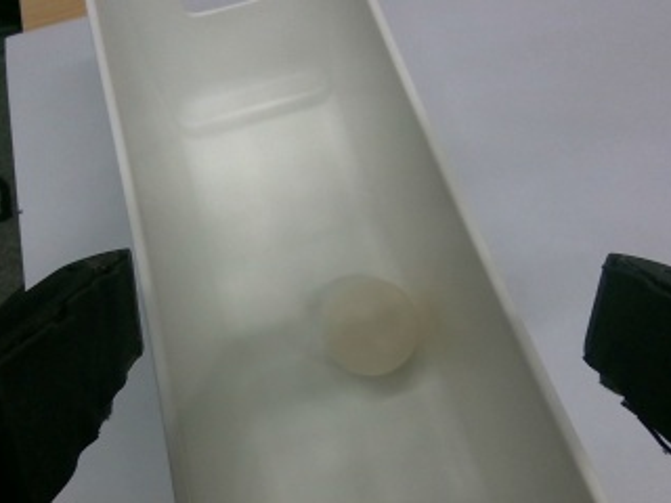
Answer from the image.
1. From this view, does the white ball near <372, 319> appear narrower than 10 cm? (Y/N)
Y
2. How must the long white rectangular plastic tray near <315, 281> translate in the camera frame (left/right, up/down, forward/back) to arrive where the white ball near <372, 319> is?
2.6 cm to the right / 1.7 cm down / 0.7 cm back
